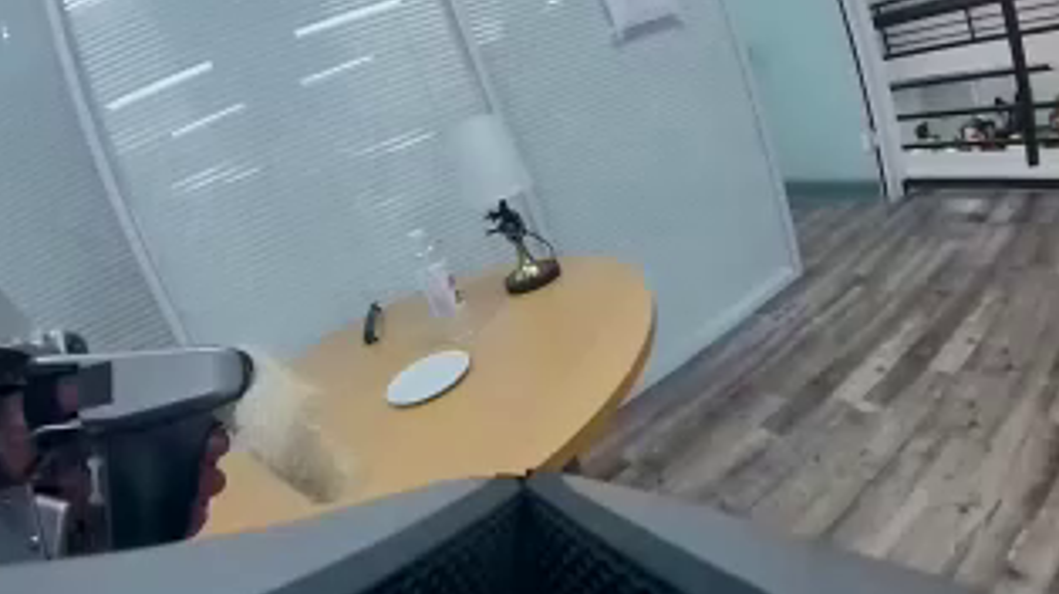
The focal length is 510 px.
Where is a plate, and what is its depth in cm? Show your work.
Position in the image: (430, 376)
Edge pixels: (386, 400), (470, 358)
Size in the image = sqrt((470 - 386)^2 + (400 - 358)^2) = 94 px
Physical size: about 15.9 cm
Distance = focal length * physical size / size in the image = 510 * 15.9 / 94 = 86.3 cm
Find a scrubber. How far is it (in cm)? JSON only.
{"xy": [284, 453], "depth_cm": 18.3}
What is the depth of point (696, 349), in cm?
192.8
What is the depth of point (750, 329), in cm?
193.3
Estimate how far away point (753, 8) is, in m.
2.211
